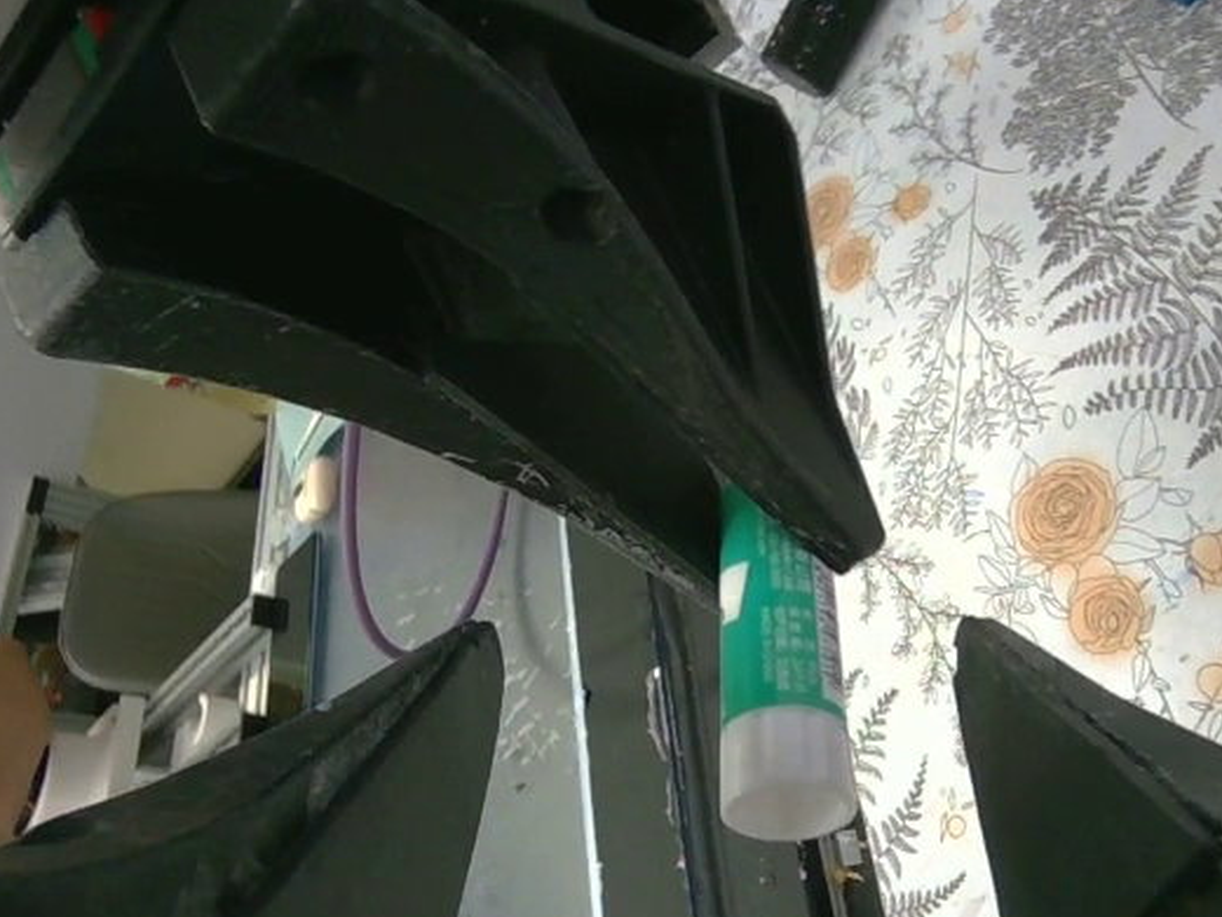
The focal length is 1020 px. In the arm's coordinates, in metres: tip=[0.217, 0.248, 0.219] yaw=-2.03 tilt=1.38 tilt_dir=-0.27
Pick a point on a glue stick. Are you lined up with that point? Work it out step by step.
Glue stick: pixel (786, 754)
Going straight down, the gripper lands at: (761, 648)
Offset right in the picture ≈ 0.006 m
Offset up in the picture ≈ -0.017 m
Picture right, in the arm's axes = (cos(yaw), sin(yaw)) = (cos(-2.03), sin(-2.03)) = (-0.443, -0.896)
Picture up, in the arm's axes = (-sin(yaw), cos(yaw)) = (0.896, -0.443)
Move = offset right × picture right + offset up × picture up = 0.006 × (-0.443, -0.896) + (-0.017) × (0.896, -0.443) = (-0.018, 0.002) m
Goal = tip + move = (0.217, 0.248) + (-0.018, 0.002) = (0.199, 0.250) m
Distance to move = √((-0.018)² + 0.002²) = 0.018 m
Lined up (within 0.02 m)? 0.018 < 0.02, so yes
